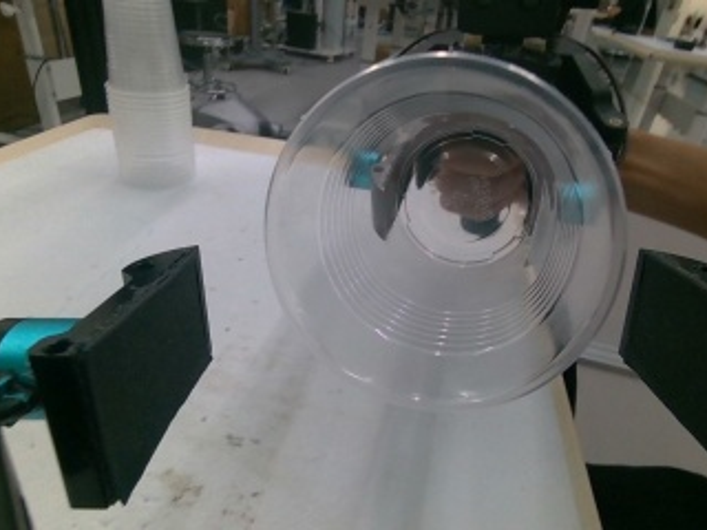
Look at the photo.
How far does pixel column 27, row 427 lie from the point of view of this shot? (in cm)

It's roughly 22.8 cm from the lens.

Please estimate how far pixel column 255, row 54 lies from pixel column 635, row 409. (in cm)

It comes to 382.6 cm.

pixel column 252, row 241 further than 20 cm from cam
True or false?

true

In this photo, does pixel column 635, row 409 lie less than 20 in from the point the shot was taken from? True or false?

false

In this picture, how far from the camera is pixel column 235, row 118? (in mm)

Depth: 1969 mm.

